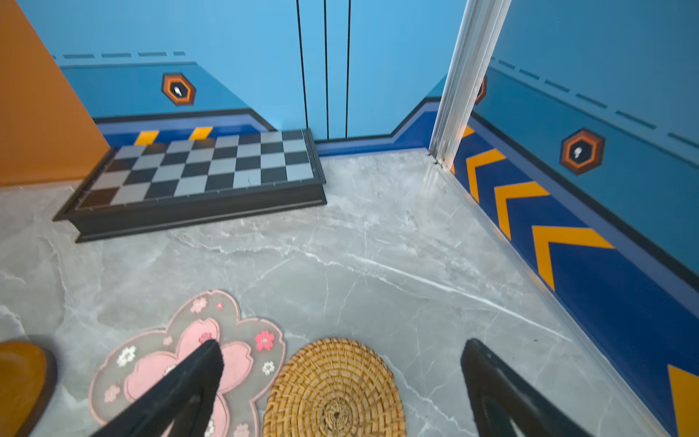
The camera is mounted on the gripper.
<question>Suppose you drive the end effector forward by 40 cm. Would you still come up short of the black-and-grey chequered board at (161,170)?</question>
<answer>no</answer>
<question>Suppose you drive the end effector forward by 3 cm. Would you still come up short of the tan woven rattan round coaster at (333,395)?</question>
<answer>yes</answer>
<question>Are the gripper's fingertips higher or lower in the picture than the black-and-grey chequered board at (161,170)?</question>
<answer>lower</answer>
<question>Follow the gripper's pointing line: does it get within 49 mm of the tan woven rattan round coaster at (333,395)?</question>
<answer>no</answer>
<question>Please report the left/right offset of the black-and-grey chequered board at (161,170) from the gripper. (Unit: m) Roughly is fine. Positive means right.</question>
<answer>-0.25</answer>
